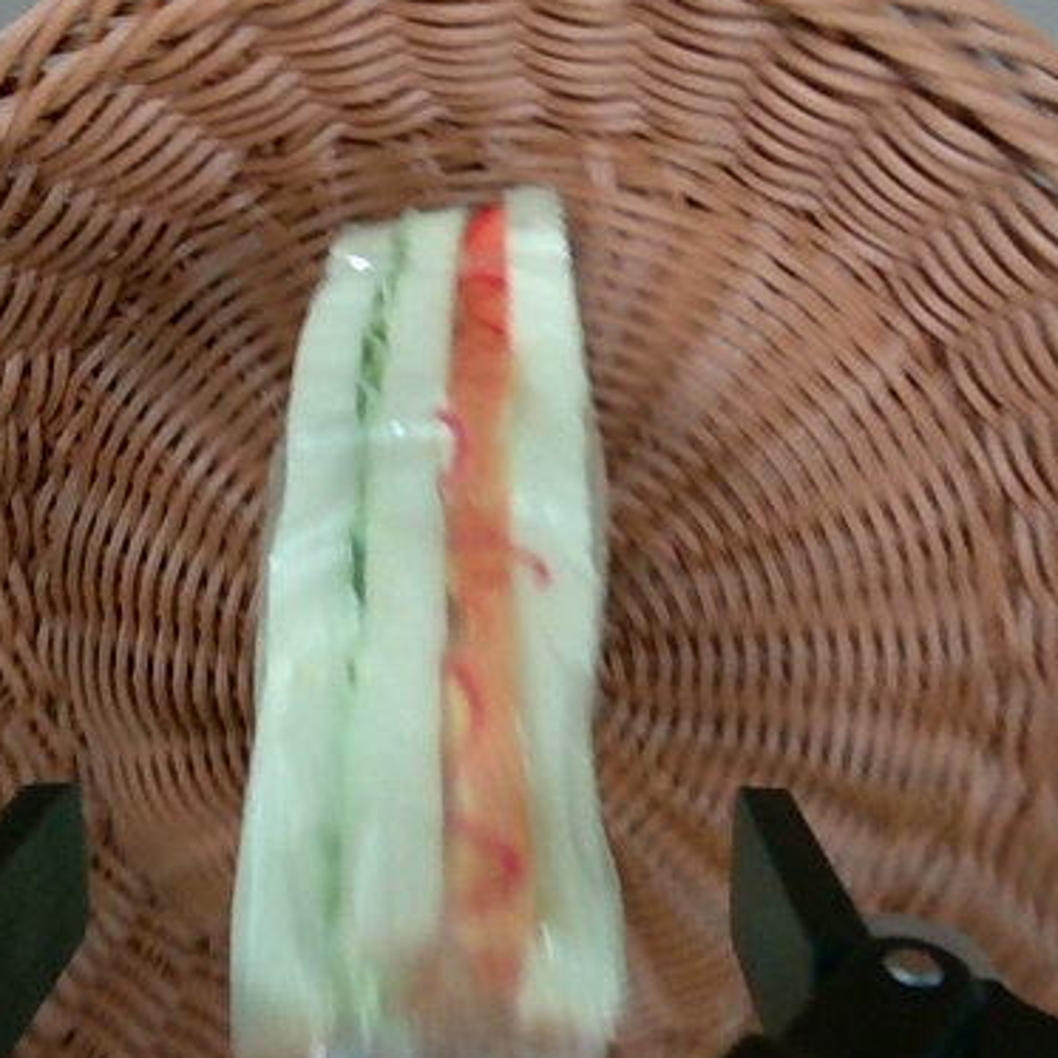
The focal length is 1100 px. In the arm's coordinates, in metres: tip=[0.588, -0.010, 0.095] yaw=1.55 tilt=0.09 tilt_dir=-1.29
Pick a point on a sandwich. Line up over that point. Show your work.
Sandwich: at (426, 605)
Spot straight below the gripper: (416, 803)
Offset right in the image ≈ 0.003 m
Offset up in the image ≈ 0.032 m
Image right, in the arm's axes = (cos(yaw), sin(yaw)) = (cos(1.55), sin(1.55)) = (0.021, 1.000)
Image up, in the arm's axes = (-sin(yaw), cos(yaw)) = (-1.000, 0.021)
Move = offset right × image right + offset up × image up = 0.003 × (0.021, 1.000) + 0.032 × (-1.000, 0.021) = (-0.032, 0.004) m
New position = tip + move = (0.588, -0.010) + (-0.032, 0.004) = (0.556, -0.006) m
Distance to move = √((-0.032)² + 0.004²) = 0.032 m
Lined up to begin with (within 0.02 m)? 0.032 ≥ 0.02, so no
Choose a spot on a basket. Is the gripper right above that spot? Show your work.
Basket: at (943, 409)
Spot straight below the gripper: (416, 803)
Offset right in the image ≈ 0.098 m
Offset up in the image ≈ 0.046 m
Image right, in the arm's axes = (cos(yaw), sin(yaw)) = (cos(1.55), sin(1.55)) = (0.021, 1.000)
Image up, in the arm's axes = (-sin(yaw), cos(yaw)) = (-1.000, 0.021)
Move = offset right × image right + offset up × image up = 0.098 × (0.021, 1.000) + 0.046 × (-1.000, 0.021) = (-0.044, 0.099) m
New position = tip + move = (0.588, -0.010) + (-0.044, 0.099) = (0.544, 0.089) m
Distance to move = √((-0.044)² + 0.099²) = 0.108 m
Lined up (within 0.02 m)? 0.108 ≥ 0.02, so no
